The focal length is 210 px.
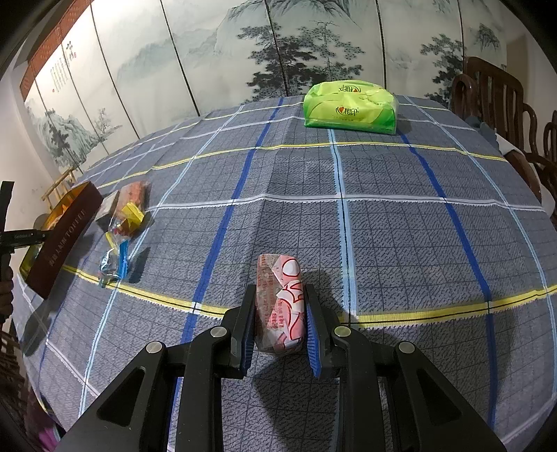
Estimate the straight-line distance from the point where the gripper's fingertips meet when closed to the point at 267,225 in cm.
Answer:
6.6

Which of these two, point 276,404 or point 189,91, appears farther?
point 189,91

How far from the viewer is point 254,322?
92mm

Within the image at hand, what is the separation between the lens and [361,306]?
0.385 ft

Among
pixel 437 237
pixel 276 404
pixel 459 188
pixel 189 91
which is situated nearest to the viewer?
pixel 276 404

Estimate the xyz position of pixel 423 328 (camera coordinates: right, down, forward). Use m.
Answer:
(0.086, 0.055, 0.098)

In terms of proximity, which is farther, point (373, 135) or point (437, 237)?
point (373, 135)

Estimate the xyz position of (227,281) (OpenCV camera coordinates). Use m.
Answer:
(-0.037, 0.033, 0.147)

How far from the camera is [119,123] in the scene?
99.9 cm

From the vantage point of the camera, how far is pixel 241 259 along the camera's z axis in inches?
6.23

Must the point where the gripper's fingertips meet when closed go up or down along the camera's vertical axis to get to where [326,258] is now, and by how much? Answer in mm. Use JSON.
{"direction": "up", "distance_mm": 21}

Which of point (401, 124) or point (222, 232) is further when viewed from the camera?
point (401, 124)

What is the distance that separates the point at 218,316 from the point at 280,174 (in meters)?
0.15

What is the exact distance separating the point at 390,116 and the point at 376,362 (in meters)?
0.29

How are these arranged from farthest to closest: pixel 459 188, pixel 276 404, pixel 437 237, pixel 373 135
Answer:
pixel 373 135
pixel 459 188
pixel 437 237
pixel 276 404

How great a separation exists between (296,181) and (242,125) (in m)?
0.23

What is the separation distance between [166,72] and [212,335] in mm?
1265

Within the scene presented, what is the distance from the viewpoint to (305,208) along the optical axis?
182 millimetres

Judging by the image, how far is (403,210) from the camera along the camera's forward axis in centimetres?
15.9

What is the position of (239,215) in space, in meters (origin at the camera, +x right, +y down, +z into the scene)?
(-0.036, -0.018, 0.191)

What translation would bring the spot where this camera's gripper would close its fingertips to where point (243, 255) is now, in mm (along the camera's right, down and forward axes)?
(-28, -22, 31)

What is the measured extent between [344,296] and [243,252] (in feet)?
0.27

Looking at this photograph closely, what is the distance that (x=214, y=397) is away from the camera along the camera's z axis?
0.148 feet

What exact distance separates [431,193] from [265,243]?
0.534 ft

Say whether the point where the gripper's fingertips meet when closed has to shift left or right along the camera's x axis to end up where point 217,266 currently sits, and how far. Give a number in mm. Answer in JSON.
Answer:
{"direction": "left", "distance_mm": 48}

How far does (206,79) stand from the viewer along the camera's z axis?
2.663 ft

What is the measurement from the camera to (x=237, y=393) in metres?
0.10
